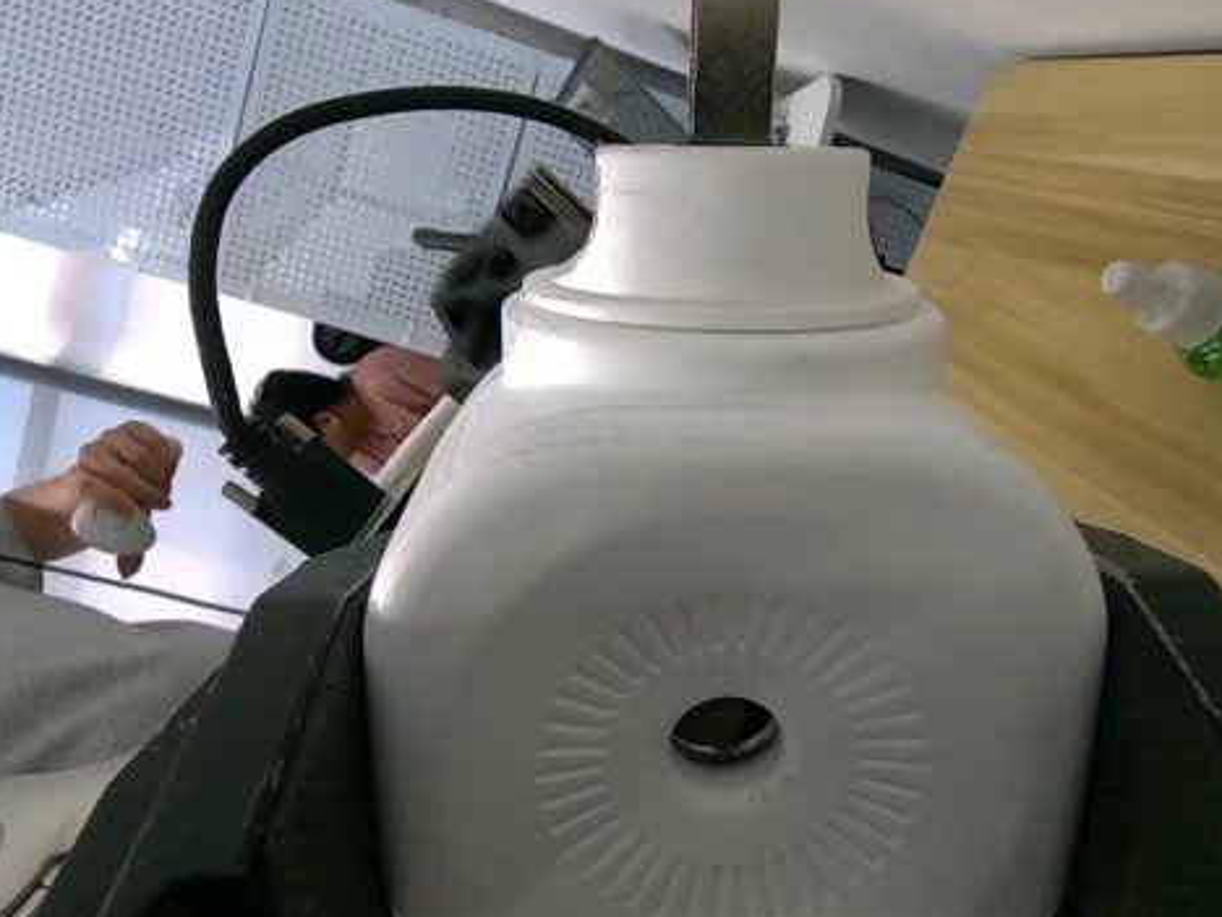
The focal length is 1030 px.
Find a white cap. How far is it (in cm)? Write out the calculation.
Location: (1178, 301)
Opposite edges: (1148, 331), (1182, 263)
Apparent size = sqrt((1182 - 1148)**2 + (331 - 263)**2) = 76 px
Actual size ~ 2.5 cm
Distance from the camera = focal length * actual size / apparent size = 1030 * 2.5 / 76 = 33.9 cm
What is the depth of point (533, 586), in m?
0.071
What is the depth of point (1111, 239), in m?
0.516
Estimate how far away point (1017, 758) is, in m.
0.076
